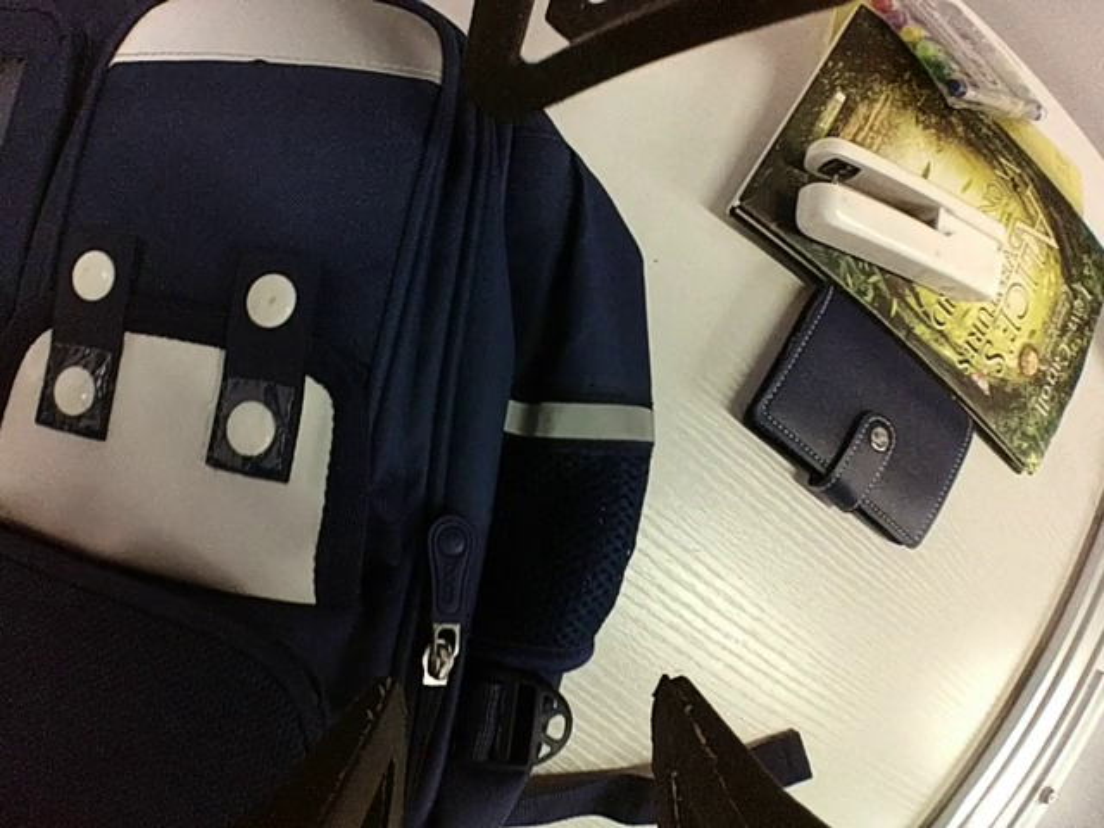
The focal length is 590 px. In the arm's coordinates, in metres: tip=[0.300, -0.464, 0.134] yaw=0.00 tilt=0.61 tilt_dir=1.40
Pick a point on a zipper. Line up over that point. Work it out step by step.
Zipper: pixel (451, 544)
Where the gripper would land: (511, 619)
Offset right in the picture ≈ -0.017 m
Offset up in the picture ≈ 0.024 m
Picture right, in the arm's axes = (cos(yaw), sin(yaw)) = (cos(0.00), sin(0.00)) = (1.000, 0.000)
Picture up, in the arm's axes = (-sin(yaw), cos(yaw)) = (0.000, 1.000)
Move = offset right · picture right + offset up · picture up = -0.017 · (1.000, 0.000) + 0.024 · (0.000, 1.000) = (-0.017, 0.024) m
New position = tip + move = (0.300, -0.464) + (-0.017, 0.024) = (0.283, -0.440) m
Length of the move = √((-0.017)² + 0.024²) = 0.029 m
Lined up before moving (within 0.02 m)? 0.029 ≥ 0.02, so no
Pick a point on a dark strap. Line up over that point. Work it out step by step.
Dark strap: pixel (623, 797)
Where the gripper would land: (511, 619)
Offset right in the picture ≈ 0.050 m
Offset up in the picture ≈ -0.096 m
Picture right, in the arm's axes = (cos(yaw), sin(yaw)) = (cos(0.00), sin(0.00)) = (1.000, 0.000)
Picture up, in the arm's axes = (-sin(yaw), cos(yaw)) = (0.000, 1.000)
Move = offset right · picture right + offset up · picture up = 0.050 · (1.000, 0.000) + (-0.096) · (0.000, 1.000) = (0.050, -0.096) m
New position = tip + move = (0.300, -0.464) + (0.050, -0.096) = (0.350, -0.560) m
Length of the move = √(0.050² + (-0.096)²) = 0.108 m
Lined up before moving (within 0.02 m)? 0.108 ≥ 0.02, so no
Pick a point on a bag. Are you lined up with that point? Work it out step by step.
Bag: pixel (294, 276)
Where the gripper would land: (511, 619)
Offset right in the picture ≈ -0.059 m
Offset up in the picture ≈ 0.091 m
Picture right, in the arm's axes = (cos(yaw), sin(yaw)) = (cos(0.00), sin(0.00)) = (1.000, 0.000)
Picture up, in the arm's axes = (-sin(yaw), cos(yaw)) = (0.000, 1.000)
Move = offset right · picture right + offset up · picture up = -0.059 · (1.000, 0.000) + 0.091 · (0.000, 1.000) = (-0.059, 0.091) m
New position = tip + move = (0.300, -0.464) + (-0.059, 0.091) = (0.241, -0.373) m
Length of the move = √((-0.059)² + 0.091²) = 0.108 m
Lined up (within 0.02 m)? 0.108 ≥ 0.02, so no
